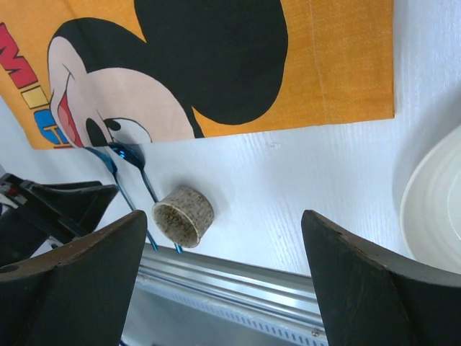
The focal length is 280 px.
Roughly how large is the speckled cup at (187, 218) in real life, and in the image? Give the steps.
True size ≈ 6.3 cm
Endpoints: (165, 196), (203, 234)
Size in pixels = √((203 - 165)² + (234 - 196)²) = 54 px
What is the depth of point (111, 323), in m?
0.104
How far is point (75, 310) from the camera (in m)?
0.080
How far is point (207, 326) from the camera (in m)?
0.562
